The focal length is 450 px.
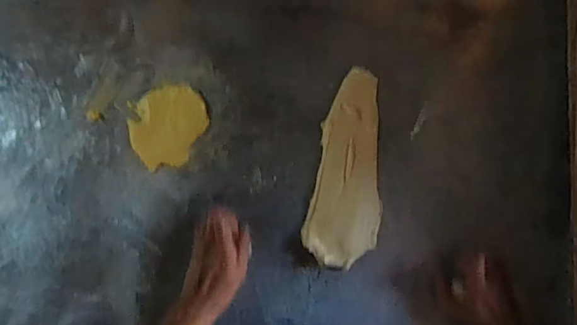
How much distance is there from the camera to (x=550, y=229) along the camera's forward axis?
0.62 metres

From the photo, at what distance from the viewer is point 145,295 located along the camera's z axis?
61.4 cm

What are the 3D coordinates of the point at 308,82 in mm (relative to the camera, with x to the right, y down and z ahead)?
(29, -115, 652)

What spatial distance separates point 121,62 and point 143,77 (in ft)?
0.14

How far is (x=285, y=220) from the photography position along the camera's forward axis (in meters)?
0.63

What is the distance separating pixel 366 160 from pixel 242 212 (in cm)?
18.5

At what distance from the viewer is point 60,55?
65.9 centimetres

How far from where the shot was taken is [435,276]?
0.61m

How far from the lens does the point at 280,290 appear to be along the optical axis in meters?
0.61

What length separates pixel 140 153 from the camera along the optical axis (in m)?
0.64

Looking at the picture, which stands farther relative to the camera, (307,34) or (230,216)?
(307,34)

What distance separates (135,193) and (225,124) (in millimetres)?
158

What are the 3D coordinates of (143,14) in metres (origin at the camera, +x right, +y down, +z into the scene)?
(-0.214, -0.217, 0.668)

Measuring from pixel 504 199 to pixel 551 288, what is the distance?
13.1cm

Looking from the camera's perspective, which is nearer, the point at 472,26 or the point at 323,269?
the point at 323,269

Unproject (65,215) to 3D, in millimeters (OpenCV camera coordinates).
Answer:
(-309, 74, 630)

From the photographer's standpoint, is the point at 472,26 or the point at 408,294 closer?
the point at 408,294

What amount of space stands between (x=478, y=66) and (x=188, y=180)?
456 millimetres

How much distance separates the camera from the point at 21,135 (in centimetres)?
64.7

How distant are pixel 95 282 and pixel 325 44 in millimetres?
467

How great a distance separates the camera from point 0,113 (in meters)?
0.65
